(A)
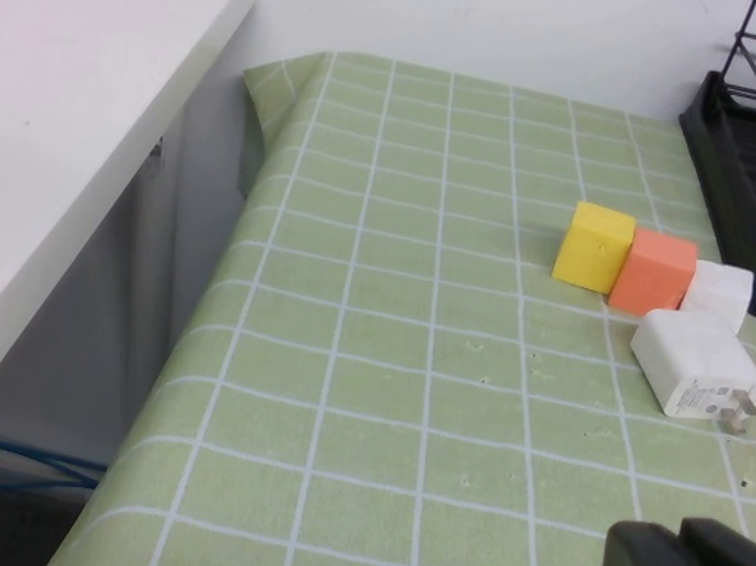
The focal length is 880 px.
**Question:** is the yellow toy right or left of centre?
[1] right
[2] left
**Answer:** 1

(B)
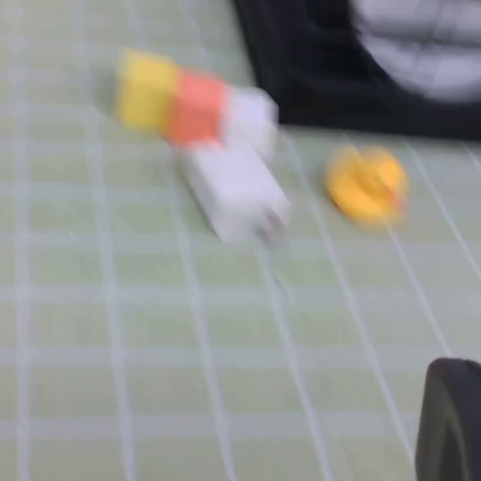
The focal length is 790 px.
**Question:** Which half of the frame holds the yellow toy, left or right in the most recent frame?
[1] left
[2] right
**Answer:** 2

